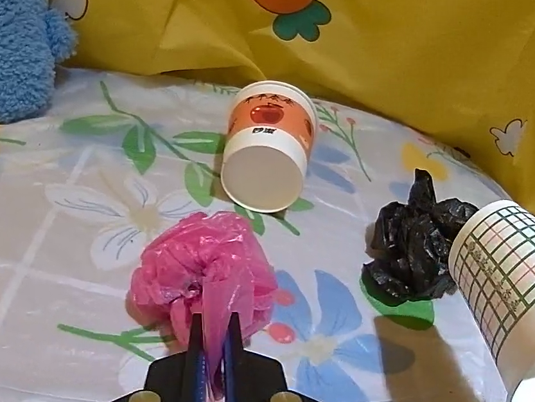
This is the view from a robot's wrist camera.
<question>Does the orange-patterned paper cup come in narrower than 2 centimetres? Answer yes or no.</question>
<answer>no</answer>
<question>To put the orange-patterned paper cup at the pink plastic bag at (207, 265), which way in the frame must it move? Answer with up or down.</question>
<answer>down</answer>
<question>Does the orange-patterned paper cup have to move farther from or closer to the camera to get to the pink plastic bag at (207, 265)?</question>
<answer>closer</answer>
